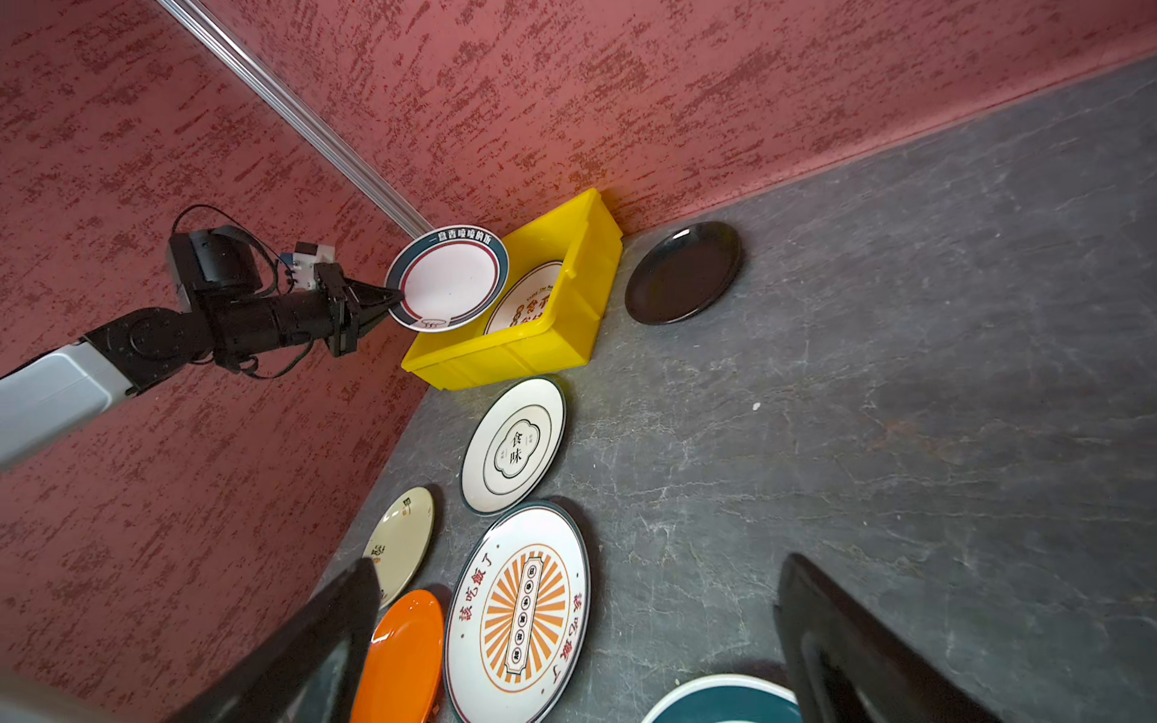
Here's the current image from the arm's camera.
Along the image's vertical axis, the top plate at (452, 269) is displaced from the white plate at (516, 628) in this direction: up.
the depth move for the yellow plastic bin at (464, 357) to reach the white plate at (516, 628), relative to the camera, is closer
the depth move for the white plate at (516, 628) to reach the top plate at (452, 269), relative to the camera, is farther
the on-screen vertical direction for getting the yellow plastic bin at (464, 357) to the white plate at (516, 628) is down
